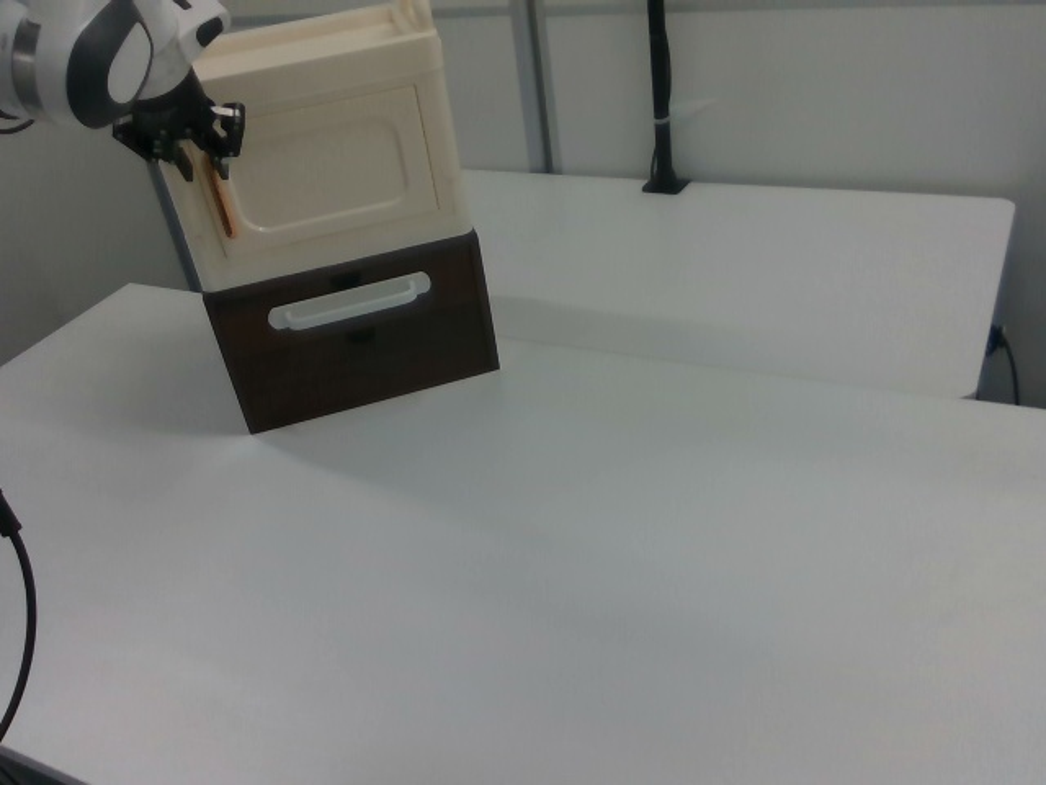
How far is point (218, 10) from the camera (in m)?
0.945
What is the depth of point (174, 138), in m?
1.044
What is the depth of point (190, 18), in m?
0.930
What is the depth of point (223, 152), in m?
1.081
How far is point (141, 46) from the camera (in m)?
0.836
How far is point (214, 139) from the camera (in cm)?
108.1
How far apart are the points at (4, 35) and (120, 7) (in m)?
0.091
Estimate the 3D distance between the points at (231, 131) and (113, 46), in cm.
23.9
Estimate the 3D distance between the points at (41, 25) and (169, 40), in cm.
13.7
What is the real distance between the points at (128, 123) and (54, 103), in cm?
23.2
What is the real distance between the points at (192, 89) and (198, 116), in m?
0.045
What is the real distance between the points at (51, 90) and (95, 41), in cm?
5.3
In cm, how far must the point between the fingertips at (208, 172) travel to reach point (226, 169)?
2.9
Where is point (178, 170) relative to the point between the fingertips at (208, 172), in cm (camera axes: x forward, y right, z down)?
-1.9, -2.7, 0.2
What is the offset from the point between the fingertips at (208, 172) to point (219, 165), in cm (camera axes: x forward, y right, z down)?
-2.8, 2.2, -0.1
